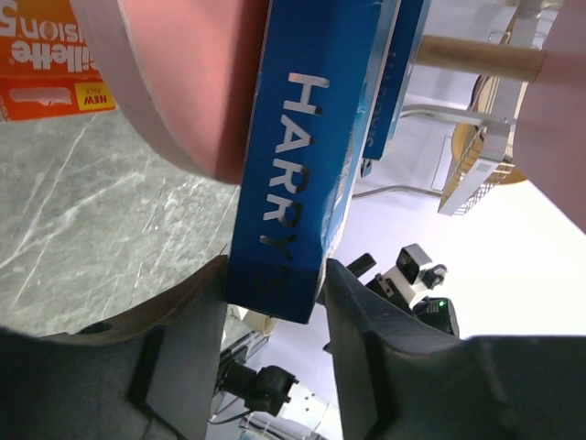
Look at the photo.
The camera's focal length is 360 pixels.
[INFO] the blue pack at pixel (324, 52) fingertip range: 8cm.
